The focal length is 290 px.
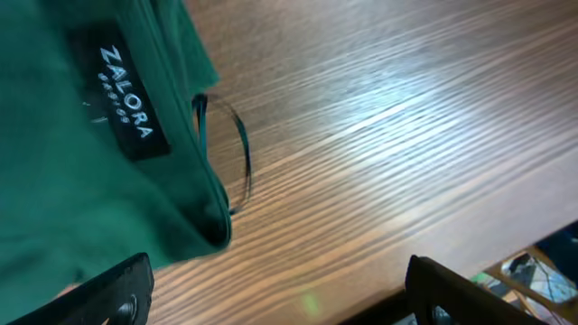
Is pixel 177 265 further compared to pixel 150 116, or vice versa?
pixel 177 265

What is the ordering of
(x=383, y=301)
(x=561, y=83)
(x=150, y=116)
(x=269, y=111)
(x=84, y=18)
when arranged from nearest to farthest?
(x=84, y=18) < (x=150, y=116) < (x=269, y=111) < (x=561, y=83) < (x=383, y=301)

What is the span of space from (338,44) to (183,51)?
84 millimetres

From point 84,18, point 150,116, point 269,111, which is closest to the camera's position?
point 84,18

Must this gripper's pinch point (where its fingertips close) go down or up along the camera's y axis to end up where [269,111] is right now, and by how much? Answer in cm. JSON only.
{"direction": "up", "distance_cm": 6.4}

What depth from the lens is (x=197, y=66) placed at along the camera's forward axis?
0.147 m

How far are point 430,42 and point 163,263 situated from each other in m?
0.226

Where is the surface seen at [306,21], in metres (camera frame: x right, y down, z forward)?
(0.011, -0.074, 0.154)

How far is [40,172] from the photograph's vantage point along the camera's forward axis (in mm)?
149

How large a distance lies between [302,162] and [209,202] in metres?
0.065

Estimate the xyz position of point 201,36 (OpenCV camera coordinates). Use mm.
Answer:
(-41, -61, 142)

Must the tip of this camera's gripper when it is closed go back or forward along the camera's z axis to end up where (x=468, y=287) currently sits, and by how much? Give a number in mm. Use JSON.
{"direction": "back", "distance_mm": 26}

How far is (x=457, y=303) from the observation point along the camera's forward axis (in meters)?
0.070

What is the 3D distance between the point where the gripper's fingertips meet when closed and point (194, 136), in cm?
9.7

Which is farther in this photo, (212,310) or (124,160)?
(212,310)

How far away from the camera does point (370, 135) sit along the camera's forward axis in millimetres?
204

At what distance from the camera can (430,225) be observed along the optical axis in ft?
0.917

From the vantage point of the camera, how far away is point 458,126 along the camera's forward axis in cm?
22.6

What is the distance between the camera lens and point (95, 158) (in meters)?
0.154

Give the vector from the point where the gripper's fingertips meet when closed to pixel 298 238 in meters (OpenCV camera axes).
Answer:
(0.010, 0.026, 0.137)

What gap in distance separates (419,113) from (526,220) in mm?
246

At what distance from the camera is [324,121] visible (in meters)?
0.187

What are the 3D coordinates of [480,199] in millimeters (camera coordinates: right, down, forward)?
(189, 37, 284)

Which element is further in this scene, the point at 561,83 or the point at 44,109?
the point at 561,83

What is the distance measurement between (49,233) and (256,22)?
165 millimetres

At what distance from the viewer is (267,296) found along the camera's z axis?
0.255m

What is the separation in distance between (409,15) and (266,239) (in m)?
0.176
